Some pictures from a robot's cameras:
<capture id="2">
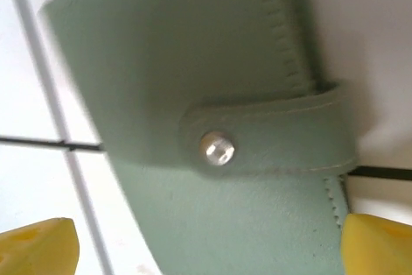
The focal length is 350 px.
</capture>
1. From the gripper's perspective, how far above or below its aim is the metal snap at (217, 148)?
19 mm up
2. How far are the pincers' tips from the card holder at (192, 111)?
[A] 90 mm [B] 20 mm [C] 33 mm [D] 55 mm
C
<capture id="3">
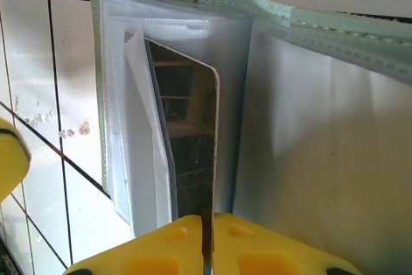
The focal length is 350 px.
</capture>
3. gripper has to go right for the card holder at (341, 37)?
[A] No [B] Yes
B
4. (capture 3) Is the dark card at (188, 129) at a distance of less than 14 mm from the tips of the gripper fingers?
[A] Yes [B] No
B
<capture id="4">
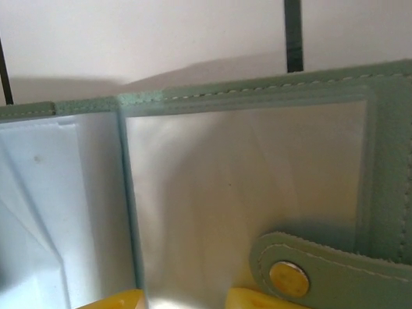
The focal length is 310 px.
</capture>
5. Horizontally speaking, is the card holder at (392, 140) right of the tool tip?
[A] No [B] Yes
B
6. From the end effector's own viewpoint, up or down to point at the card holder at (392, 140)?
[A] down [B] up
B
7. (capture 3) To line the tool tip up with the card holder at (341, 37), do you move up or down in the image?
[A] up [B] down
A
